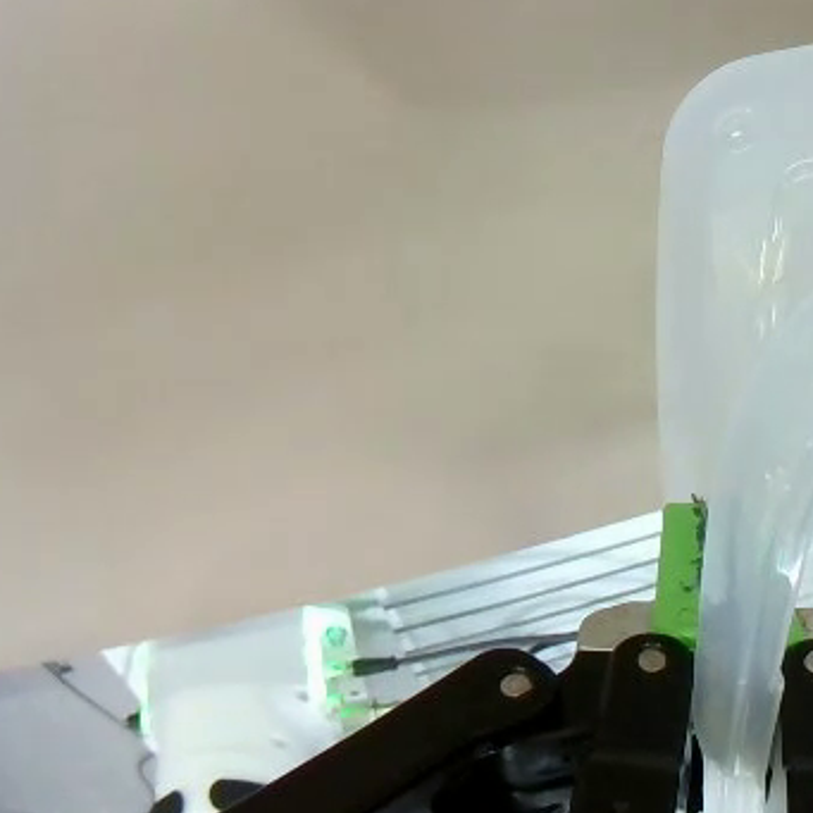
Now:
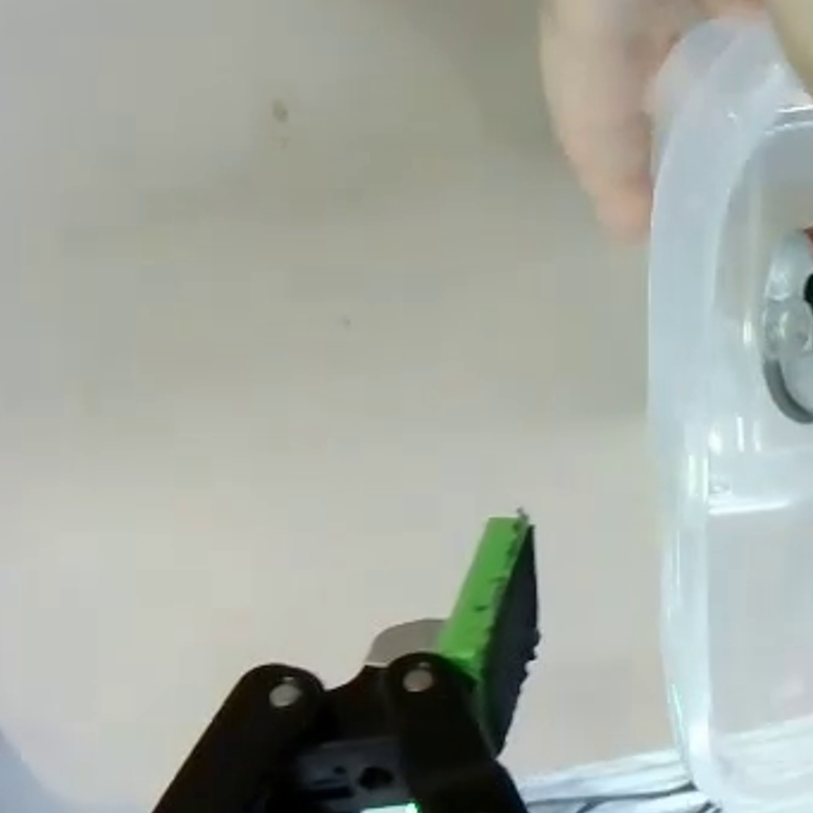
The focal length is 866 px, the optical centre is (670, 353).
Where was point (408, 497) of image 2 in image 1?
[224, 144]
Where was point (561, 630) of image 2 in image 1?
[437, 344]
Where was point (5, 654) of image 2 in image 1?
out of view
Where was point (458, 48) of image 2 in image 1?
out of view
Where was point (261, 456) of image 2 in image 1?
[48, 107]
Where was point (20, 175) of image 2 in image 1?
out of view
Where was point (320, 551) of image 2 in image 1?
[125, 241]
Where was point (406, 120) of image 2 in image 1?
out of view
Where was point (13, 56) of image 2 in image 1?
out of view
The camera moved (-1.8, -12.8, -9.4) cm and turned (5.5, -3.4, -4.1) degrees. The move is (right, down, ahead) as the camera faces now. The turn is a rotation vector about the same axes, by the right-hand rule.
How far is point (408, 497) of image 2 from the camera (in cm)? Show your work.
In image 1: (224, 144)
Lens distortion: too large to triangulate
Estimated depth ≈ 39.2 cm
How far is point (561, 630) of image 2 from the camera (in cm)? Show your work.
In image 1: (437, 344)
Lens distortion: too large to triangulate
Estimated depth ≈ 45.5 cm
